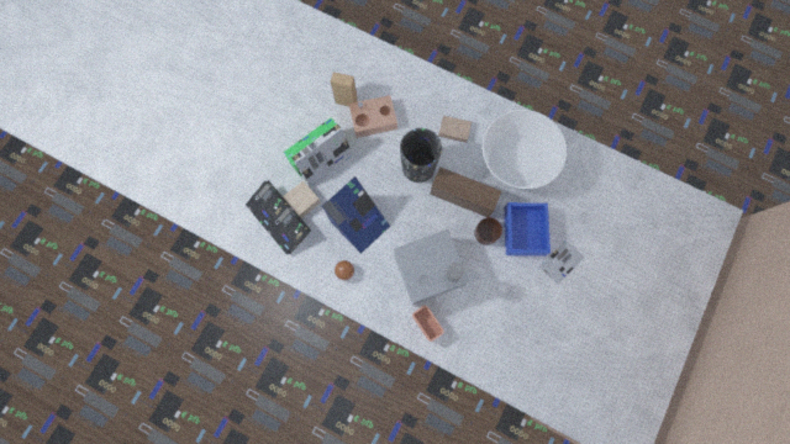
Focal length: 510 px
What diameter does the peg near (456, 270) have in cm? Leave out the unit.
3
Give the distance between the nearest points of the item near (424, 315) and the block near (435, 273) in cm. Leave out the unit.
1
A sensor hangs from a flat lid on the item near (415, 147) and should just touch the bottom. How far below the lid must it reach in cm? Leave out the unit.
12
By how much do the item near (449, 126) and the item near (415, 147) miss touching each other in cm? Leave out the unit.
5
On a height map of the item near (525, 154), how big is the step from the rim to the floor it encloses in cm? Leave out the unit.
8
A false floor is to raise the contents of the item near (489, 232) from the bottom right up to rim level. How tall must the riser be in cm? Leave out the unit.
3
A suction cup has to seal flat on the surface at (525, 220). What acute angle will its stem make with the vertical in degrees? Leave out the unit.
0
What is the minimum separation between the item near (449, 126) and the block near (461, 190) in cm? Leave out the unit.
9
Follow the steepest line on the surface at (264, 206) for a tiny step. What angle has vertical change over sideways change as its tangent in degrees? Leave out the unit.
31
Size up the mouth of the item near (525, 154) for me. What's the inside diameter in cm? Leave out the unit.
17
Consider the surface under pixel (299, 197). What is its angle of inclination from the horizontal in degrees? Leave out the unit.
0
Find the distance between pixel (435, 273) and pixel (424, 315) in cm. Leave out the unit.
11
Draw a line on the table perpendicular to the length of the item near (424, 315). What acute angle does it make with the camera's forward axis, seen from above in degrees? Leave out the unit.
56
